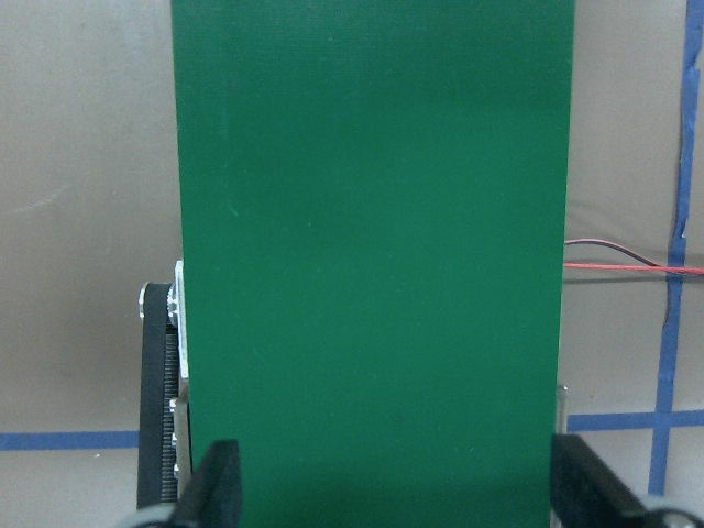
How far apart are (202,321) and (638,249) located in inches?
9.10

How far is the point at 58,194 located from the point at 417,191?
18.5 cm

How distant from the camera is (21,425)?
0.271 meters

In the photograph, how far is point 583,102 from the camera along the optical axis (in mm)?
267

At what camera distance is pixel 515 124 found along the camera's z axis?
192mm

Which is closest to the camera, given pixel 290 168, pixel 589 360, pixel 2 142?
pixel 290 168

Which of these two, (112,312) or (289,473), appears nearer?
(289,473)

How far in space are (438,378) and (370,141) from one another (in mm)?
97

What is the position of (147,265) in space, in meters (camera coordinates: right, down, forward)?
(-0.110, 0.003, 0.265)

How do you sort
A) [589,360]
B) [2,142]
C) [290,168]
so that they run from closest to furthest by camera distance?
[290,168] → [2,142] → [589,360]

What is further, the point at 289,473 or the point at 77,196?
the point at 77,196

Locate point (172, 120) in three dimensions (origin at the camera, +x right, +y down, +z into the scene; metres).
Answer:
(-0.094, -0.071, 0.256)

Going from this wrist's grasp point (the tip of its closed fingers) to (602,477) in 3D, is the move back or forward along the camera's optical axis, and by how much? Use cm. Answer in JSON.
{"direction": "back", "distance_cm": 4.1}

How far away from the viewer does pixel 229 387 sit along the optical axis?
20.0 centimetres

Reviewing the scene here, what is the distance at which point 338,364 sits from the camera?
0.662 ft

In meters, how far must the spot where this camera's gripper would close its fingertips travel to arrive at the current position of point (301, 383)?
0.055

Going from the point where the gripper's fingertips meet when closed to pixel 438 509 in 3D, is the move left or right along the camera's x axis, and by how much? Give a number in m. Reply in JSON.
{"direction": "right", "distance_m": 0.022}

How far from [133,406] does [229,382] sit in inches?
4.18

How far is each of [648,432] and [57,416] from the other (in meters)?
0.330

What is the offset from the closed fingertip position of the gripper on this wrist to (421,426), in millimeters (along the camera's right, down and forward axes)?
(15, 7, 47)

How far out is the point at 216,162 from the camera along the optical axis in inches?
7.41

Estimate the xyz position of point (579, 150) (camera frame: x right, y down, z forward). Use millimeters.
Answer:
(117, -59, 270)

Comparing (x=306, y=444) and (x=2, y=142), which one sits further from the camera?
(x=2, y=142)

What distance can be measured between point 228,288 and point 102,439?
14.7cm

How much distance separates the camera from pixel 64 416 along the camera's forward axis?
272 mm

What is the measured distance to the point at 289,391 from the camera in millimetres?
202

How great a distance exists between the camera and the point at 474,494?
0.695 feet
